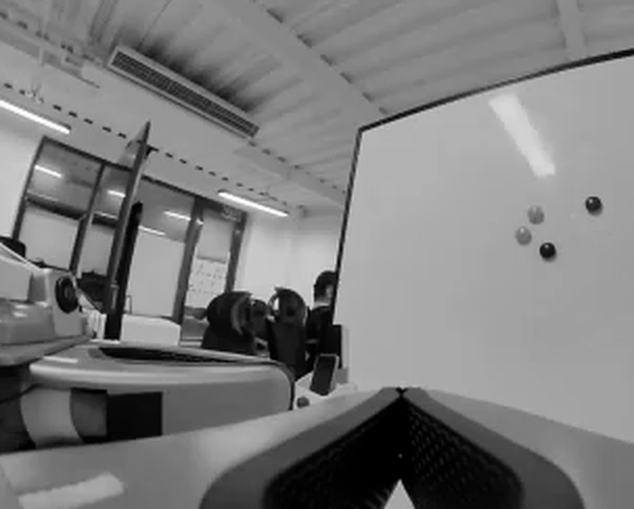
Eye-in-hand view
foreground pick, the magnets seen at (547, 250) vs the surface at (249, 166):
the magnets seen at (547, 250)
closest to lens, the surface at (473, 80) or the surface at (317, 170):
the surface at (473, 80)
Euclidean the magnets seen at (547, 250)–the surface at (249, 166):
346 cm
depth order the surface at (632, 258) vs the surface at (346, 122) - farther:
the surface at (346, 122)
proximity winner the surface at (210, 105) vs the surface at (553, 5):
the surface at (553, 5)
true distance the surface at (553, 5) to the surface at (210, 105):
262 cm
